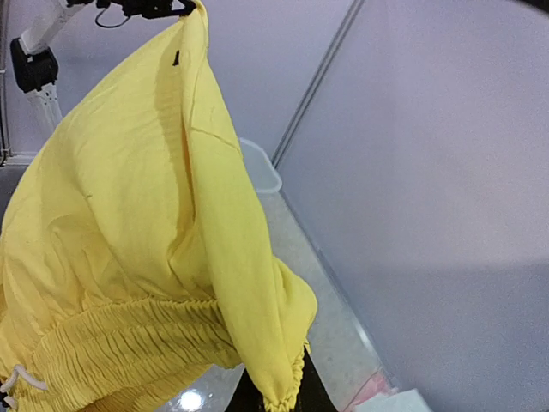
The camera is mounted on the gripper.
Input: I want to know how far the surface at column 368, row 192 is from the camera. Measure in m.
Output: 0.82 metres
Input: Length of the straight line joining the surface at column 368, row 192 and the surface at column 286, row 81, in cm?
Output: 48 centimetres
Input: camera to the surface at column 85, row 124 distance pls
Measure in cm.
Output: 16 centimetres
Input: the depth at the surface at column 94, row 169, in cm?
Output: 15 centimetres
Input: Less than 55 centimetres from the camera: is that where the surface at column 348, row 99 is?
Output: no
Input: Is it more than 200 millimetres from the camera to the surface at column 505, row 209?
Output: yes
